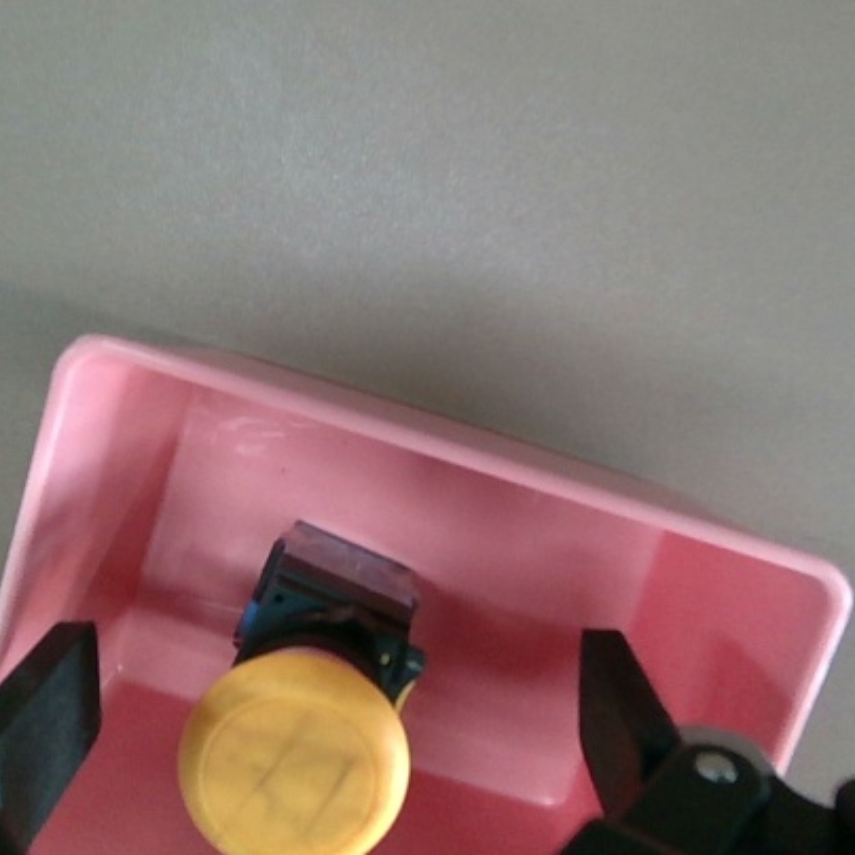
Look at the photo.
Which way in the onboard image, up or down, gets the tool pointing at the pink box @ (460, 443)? up
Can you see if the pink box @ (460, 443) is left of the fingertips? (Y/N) N
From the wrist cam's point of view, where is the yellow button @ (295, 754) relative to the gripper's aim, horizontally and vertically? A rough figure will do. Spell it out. seven millimetres left; three millimetres down
